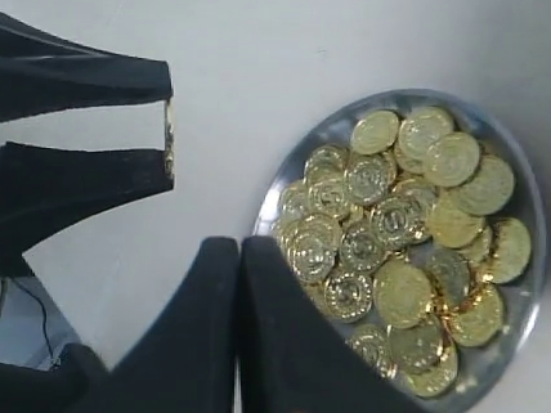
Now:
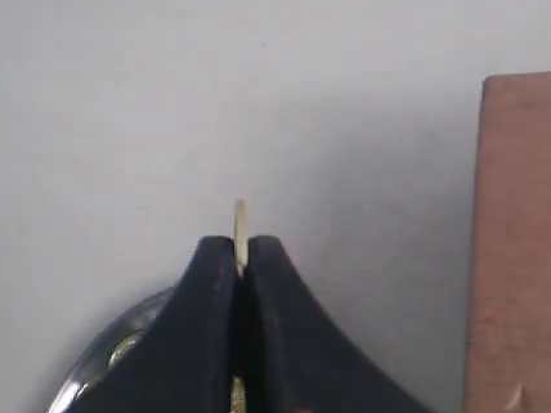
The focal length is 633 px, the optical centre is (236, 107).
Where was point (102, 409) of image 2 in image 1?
on the gripper
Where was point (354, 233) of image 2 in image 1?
[522, 28]
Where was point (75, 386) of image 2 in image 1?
[279, 186]
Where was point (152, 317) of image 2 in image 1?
[335, 126]
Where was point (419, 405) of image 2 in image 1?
on the gripper
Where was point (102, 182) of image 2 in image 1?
[289, 31]
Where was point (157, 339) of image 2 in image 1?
on the gripper
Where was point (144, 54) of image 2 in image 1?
out of view
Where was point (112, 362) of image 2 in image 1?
[306, 165]
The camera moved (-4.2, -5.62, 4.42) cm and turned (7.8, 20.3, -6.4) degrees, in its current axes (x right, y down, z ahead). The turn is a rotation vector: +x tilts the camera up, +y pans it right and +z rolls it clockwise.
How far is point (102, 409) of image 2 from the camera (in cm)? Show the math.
In image 1: it moves with the camera, so can't triangulate
Depth ≈ 6.5 cm
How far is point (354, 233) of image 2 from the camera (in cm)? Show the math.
In image 1: (522, 28)
Lens distortion: small
Without the rotation = (522, 28) rotated by (-7.8, -20.3, 6.4) degrees = (281, 136)
Shift in y = 136 − 233 = -97 px
Pixels from centre = 136 − 107 = 29 px
Depth = (focal length × move down − pixels from centre × move ahead) / shift = (633 × (-5.62) − 29 × 4.42) / (-97) = (-3557.46 − 128.18) / (-97) = -3685.64 / (-97) = 38.0 cm
